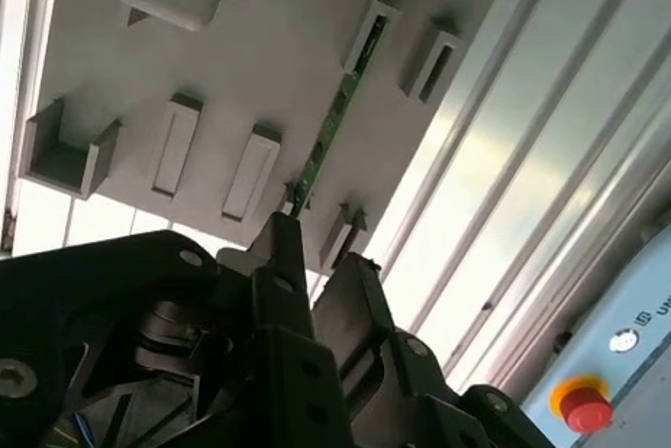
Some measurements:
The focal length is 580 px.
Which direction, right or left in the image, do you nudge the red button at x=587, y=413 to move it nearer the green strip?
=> left
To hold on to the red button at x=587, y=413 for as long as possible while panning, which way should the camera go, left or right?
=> right
